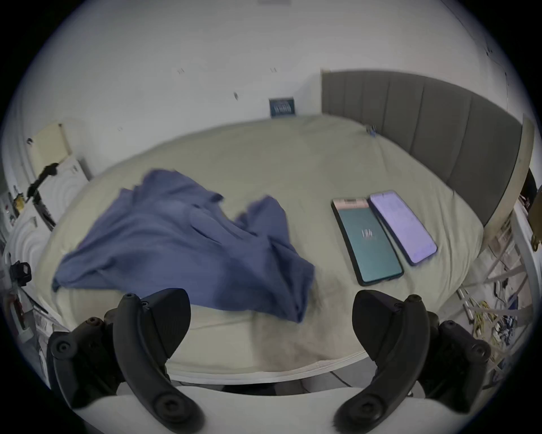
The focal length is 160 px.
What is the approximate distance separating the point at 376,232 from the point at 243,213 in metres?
0.228

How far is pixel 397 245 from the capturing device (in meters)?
0.204

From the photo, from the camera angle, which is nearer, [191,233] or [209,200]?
[191,233]

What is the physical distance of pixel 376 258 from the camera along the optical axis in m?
0.193

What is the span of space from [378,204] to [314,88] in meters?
1.095

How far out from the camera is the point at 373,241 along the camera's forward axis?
21.2cm

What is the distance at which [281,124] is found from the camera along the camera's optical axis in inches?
26.82

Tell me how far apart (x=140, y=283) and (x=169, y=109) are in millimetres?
1167

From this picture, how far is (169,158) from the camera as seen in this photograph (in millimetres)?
560

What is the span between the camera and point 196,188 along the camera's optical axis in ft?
1.131

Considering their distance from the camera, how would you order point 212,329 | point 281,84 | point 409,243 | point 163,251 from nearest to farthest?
point 212,329 → point 409,243 → point 163,251 → point 281,84

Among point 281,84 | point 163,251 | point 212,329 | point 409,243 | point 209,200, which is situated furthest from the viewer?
point 281,84

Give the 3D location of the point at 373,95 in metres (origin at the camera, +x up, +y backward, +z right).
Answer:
(0.483, -0.425, 0.404)

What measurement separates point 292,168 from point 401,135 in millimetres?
419

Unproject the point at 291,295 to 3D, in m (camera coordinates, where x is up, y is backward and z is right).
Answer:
(-0.087, -0.163, 0.023)

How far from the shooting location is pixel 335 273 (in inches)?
7.59

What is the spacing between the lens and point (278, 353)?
0.134 m

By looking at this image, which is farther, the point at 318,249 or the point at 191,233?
the point at 191,233

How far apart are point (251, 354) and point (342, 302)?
4.80 inches

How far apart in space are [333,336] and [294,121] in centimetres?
84.2

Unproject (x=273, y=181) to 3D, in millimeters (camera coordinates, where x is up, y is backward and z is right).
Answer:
(76, -337, 5)

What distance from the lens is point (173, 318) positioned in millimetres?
72

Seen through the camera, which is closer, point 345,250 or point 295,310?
point 295,310
